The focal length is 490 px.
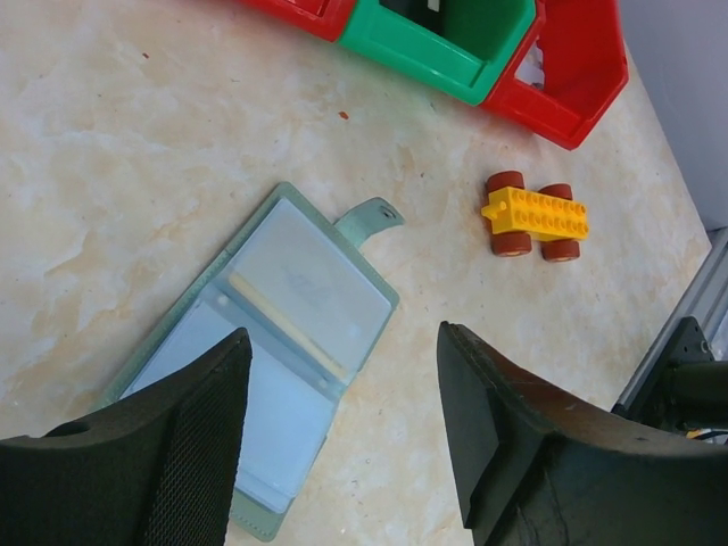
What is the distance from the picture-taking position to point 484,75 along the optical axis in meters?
0.341

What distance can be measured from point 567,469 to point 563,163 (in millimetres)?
447

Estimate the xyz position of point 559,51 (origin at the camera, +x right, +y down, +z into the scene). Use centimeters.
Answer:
(17.6, -20.0, 44.5)

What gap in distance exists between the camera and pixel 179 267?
0.241 m

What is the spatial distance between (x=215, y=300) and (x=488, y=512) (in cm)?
17.5

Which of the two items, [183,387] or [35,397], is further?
[35,397]

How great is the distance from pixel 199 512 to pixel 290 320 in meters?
0.165

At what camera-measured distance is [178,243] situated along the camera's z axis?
24.3cm

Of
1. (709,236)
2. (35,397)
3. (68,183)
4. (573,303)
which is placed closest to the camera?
(35,397)

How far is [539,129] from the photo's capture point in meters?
0.397

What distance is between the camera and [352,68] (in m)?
0.331

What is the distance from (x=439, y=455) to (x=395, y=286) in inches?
4.43

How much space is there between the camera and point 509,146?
0.420 metres

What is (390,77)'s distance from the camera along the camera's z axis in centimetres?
35.2

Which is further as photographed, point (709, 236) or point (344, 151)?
point (709, 236)

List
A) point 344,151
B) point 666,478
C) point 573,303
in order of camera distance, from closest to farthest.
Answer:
point 666,478 < point 344,151 < point 573,303

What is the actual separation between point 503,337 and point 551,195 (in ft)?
0.421

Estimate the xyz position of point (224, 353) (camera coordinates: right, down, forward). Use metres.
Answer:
(-0.033, 0.019, 0.114)

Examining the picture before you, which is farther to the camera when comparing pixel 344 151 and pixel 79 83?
pixel 344 151

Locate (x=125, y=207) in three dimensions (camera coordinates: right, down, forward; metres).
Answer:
(-0.114, -0.031, 0.231)

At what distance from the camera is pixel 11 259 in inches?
7.90

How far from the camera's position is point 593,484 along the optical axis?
0.063m

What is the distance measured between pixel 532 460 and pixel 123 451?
6.1 centimetres
